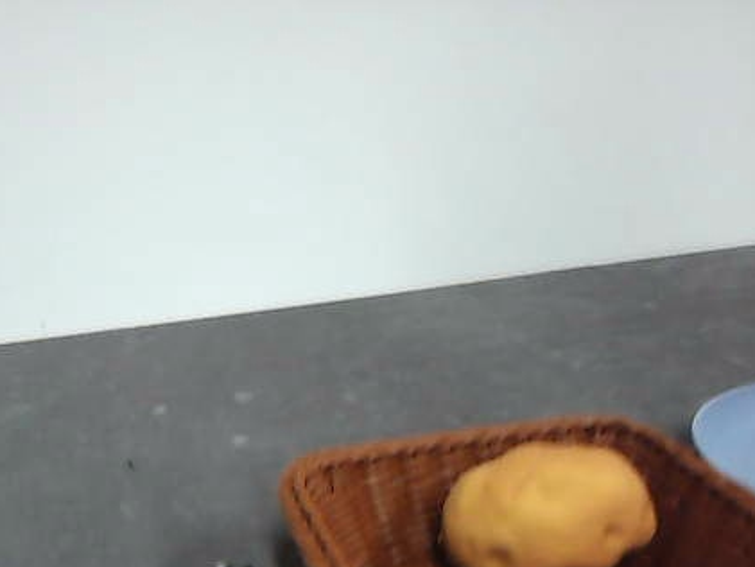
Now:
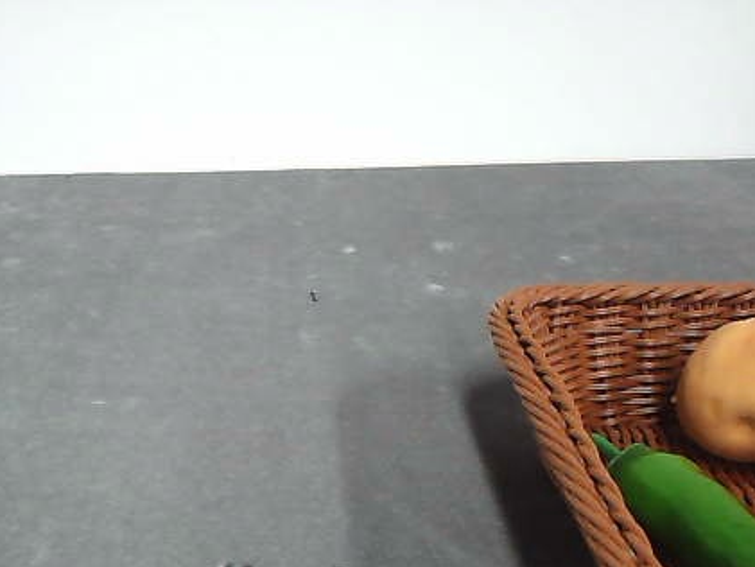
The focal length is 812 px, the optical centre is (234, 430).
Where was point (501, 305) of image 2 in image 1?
[286, 479]
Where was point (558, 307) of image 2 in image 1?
[335, 471]
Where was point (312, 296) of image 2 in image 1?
[129, 465]
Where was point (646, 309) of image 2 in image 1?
[407, 461]
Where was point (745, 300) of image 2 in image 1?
[483, 443]
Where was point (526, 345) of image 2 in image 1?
[308, 516]
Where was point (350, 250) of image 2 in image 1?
[161, 411]
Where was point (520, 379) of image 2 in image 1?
[307, 551]
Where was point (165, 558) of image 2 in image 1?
out of view
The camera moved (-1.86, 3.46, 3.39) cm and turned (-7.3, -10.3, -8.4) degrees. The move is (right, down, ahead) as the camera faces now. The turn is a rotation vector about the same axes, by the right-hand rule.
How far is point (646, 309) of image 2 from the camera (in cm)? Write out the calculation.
Same point in image 1: (407, 461)
Lens distortion: small
Corrected for the turn = (407, 461) rotated by (7.3, 10.3, 8.4) degrees = (568, 394)
Parallax in y = 394 - 309 = 85 px
Pixels from centre = 394 - 430 = -36 px
Depth = (focal length × move down - pixels from centre × move ahead) / parallax = (812 × 3.46 - (-36) × 3.39) / 85 = (2809.52 - (-122.04)) / 85 = 2931.56 / 85 = 34.5 cm
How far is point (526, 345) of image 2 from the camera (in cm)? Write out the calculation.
Same point in image 1: (308, 516)
Lens distortion: small
Corrected for the turn = (308, 516) rotated by (7.3, 10.3, 8.4) degrees = (452, 434)
Parallax in y = 434 - 345 = 89 px
Pixels from centre = 434 - 430 = 4 px
Depth = (focal length × move down - pixels from centre × move ahead) / parallax = (812 × 3.46 - 4 × 3.39) / 89 = (2809.52 - 13.56) / 89 = 2795.96 / 89 = 31.4 cm
